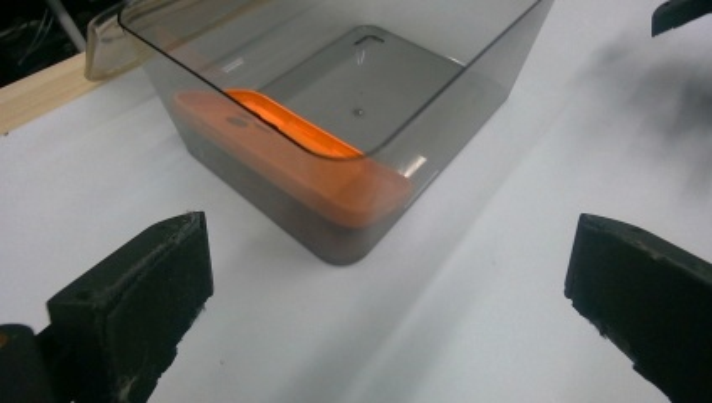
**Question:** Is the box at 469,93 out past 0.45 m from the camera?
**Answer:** No

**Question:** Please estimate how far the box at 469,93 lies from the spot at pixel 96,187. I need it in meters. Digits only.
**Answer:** 0.251

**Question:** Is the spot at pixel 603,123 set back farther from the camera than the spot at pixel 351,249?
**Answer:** Yes

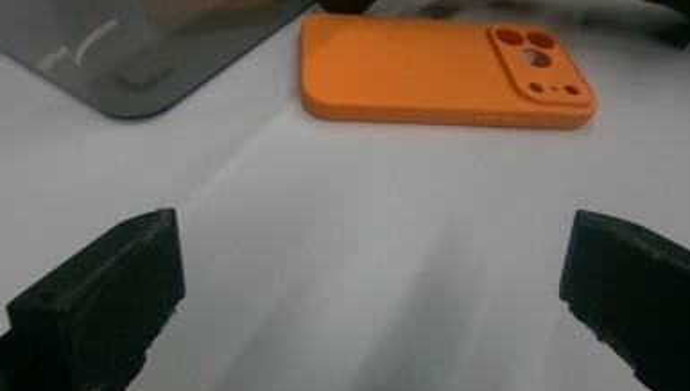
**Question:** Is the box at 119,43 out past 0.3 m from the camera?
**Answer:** No

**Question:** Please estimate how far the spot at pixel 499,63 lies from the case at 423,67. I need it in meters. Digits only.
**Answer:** 0.043

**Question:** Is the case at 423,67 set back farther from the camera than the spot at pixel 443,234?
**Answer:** Yes

